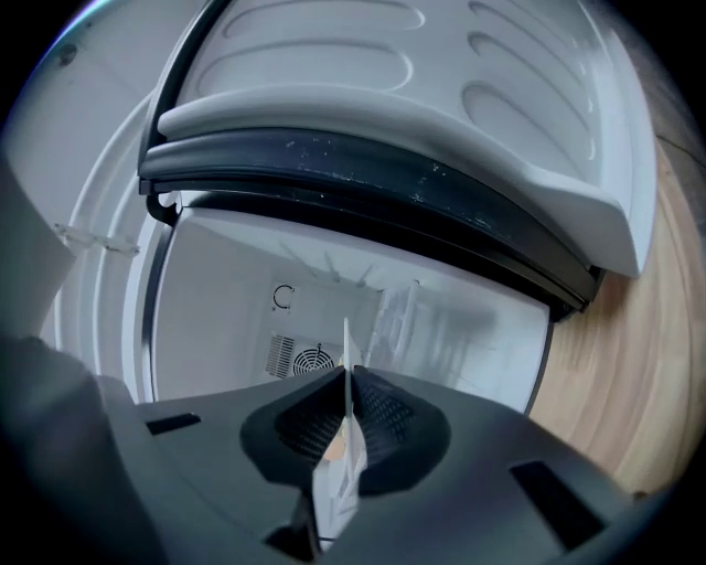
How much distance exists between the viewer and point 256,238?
0.466 ft

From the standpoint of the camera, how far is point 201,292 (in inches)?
6.01

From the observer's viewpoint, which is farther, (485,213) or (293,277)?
(293,277)

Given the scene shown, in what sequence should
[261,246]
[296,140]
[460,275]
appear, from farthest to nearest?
[261,246] > [460,275] > [296,140]

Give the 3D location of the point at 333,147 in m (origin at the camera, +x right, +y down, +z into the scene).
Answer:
(-0.009, -0.067, 0.068)

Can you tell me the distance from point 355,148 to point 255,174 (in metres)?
0.057

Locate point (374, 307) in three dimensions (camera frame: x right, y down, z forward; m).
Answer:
(0.043, 0.045, 0.322)

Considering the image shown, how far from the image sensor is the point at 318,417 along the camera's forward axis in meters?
0.073

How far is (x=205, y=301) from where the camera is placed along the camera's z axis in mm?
162

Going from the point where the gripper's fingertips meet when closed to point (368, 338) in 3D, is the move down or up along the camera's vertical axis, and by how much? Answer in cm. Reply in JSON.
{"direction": "down", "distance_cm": 5.4}

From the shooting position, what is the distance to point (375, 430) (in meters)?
0.079

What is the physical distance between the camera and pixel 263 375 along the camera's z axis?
0.301 m

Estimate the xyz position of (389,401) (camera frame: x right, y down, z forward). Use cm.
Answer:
(1.8, 5.5, 6.8)

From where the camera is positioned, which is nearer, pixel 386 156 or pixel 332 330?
pixel 386 156

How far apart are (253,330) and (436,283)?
32.8 centimetres

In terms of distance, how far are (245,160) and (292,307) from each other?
0.279 meters

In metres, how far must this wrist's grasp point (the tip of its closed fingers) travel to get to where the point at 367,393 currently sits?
0.028

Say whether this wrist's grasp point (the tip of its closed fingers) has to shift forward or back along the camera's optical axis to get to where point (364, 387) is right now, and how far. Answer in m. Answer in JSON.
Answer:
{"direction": "back", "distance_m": 0.018}

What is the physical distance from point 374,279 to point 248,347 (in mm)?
281

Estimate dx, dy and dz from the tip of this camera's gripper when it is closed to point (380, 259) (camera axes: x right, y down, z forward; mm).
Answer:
(29, -73, 28)

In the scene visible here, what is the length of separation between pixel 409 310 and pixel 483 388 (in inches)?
7.46

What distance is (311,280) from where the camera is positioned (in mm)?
317

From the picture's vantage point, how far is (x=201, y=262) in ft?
0.465

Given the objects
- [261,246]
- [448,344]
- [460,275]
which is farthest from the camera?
[448,344]

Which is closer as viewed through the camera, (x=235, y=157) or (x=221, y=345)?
(x=235, y=157)

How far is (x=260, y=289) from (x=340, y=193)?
0.288 metres

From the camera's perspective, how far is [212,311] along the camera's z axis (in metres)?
0.176
